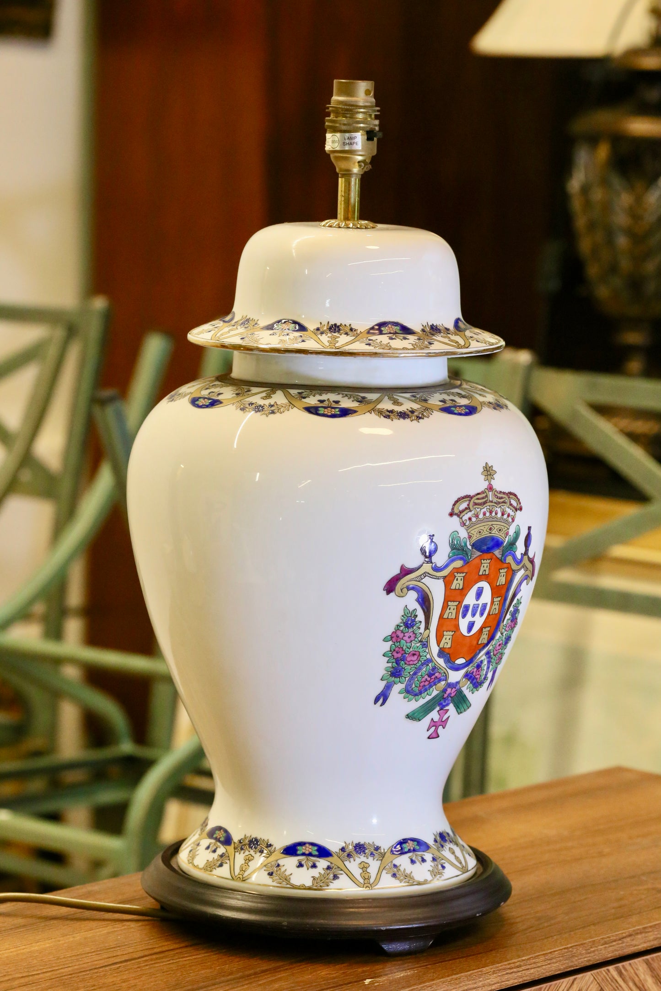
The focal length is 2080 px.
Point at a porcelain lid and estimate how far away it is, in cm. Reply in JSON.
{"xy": [346, 294], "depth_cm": 126.1}
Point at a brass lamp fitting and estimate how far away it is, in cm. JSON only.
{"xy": [351, 145], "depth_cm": 129.8}
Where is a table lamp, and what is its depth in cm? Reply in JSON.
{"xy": [336, 573], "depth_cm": 121.4}
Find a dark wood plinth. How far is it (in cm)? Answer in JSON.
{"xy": [329, 911], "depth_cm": 126.2}
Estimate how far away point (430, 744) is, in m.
1.286
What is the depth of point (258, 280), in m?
1.284
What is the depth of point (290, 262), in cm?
127.0
